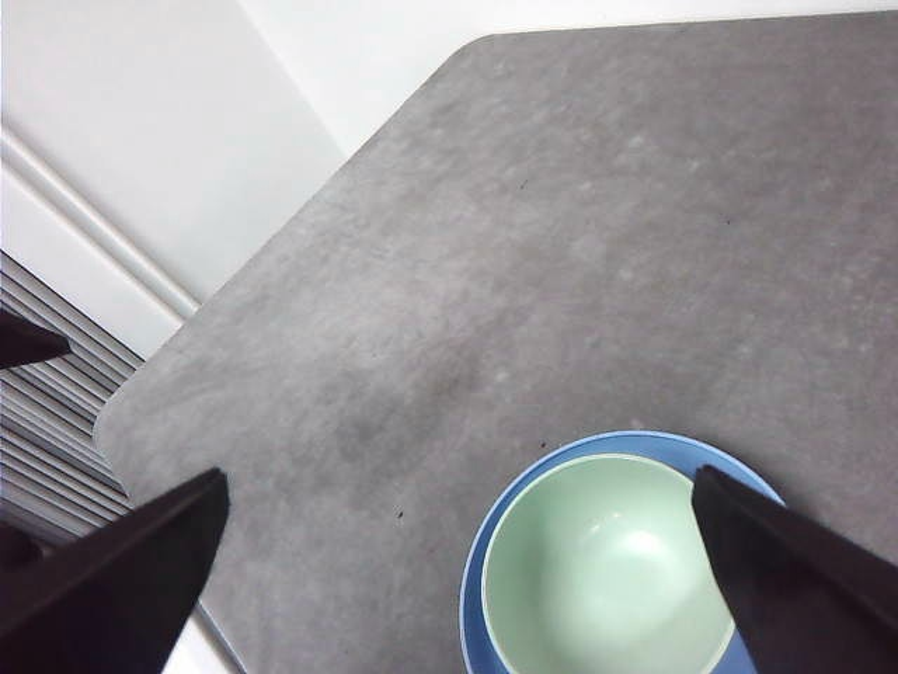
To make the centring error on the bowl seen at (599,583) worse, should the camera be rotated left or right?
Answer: left
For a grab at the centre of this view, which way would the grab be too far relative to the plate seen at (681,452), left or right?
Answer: left
